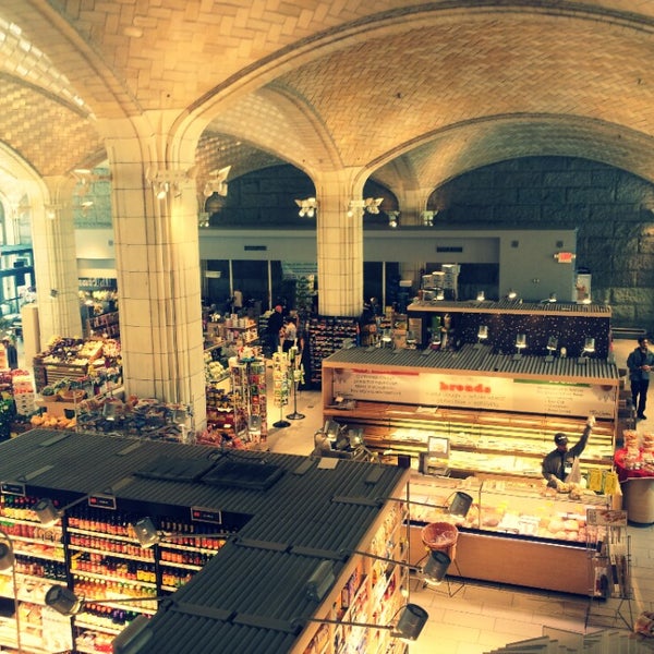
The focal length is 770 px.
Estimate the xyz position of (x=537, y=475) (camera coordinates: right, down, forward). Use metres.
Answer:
(2.62, 1.85, 9.60)

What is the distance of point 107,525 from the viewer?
606cm

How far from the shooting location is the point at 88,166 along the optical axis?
726 inches

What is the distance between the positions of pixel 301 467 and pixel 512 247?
13658 mm

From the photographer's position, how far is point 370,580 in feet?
17.8

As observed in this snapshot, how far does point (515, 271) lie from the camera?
19016 mm

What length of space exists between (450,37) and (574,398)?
18.8 feet

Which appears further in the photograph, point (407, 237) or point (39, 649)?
point (407, 237)

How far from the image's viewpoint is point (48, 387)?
11805mm

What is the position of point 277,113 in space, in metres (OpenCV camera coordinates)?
(-0.99, -4.24, 15.35)

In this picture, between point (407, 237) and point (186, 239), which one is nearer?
point (186, 239)

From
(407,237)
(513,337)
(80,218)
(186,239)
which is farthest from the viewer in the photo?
(80,218)

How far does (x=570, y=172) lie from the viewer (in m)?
23.0

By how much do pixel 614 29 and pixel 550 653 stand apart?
273 inches

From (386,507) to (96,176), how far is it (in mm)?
6416

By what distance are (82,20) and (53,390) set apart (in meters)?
5.69

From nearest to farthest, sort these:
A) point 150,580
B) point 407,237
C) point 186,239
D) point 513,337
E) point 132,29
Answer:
point 150,580 → point 132,29 → point 186,239 → point 513,337 → point 407,237

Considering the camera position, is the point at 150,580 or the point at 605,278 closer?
the point at 150,580

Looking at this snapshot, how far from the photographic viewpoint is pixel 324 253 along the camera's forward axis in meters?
16.6

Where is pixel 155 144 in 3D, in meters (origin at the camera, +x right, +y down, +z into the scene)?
(-2.15, -2.29, 9.67)

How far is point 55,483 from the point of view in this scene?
6215 mm

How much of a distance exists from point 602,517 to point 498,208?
57.6 ft

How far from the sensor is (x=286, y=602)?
4.38 m
